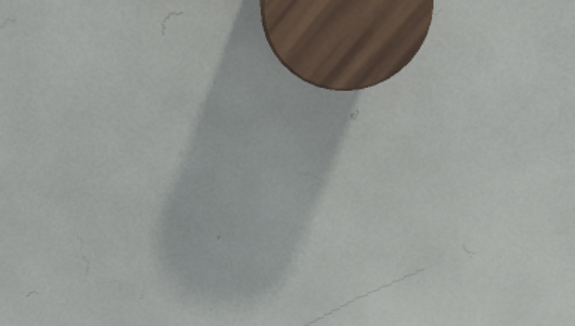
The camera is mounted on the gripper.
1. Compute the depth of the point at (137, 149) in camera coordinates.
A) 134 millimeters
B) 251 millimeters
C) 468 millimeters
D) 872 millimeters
B)
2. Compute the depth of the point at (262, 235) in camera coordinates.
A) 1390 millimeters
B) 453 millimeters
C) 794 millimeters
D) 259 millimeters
D)
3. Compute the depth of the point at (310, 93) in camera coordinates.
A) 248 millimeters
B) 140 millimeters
A)
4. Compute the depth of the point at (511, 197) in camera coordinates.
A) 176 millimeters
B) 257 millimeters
B)
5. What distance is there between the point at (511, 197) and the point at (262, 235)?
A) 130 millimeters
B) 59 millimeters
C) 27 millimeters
B)
